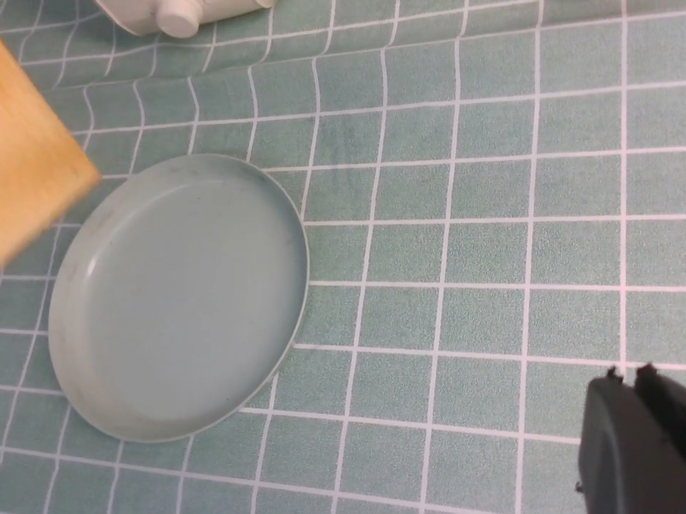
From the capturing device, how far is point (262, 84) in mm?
473

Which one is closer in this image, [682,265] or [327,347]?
[682,265]

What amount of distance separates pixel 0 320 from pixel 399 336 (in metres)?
0.32

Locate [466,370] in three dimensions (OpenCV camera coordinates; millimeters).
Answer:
(69, 63, 355)

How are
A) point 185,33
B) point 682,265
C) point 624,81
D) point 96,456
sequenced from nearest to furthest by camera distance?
point 682,265, point 624,81, point 96,456, point 185,33

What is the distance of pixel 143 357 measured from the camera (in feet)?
1.44

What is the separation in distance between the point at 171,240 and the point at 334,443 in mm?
191

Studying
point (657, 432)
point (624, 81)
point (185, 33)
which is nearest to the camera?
point (657, 432)

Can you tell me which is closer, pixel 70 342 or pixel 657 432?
pixel 657 432

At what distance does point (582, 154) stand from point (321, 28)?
0.720ft

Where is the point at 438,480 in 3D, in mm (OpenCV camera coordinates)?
(50, 119, 340)

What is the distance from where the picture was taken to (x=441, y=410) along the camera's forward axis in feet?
1.16

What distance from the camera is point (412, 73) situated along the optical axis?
429 millimetres

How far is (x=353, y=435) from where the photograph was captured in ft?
1.20

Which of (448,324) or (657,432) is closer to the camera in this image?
(657,432)

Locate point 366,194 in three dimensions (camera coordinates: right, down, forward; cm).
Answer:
(1.6, -4.1, 42.0)

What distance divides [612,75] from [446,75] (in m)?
0.10

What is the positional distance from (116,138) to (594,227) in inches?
14.45

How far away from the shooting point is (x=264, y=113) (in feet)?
1.56

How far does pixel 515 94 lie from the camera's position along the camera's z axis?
40.3cm

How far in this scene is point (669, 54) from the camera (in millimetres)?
369

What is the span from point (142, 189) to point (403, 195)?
200mm

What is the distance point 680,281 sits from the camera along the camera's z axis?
0.33m
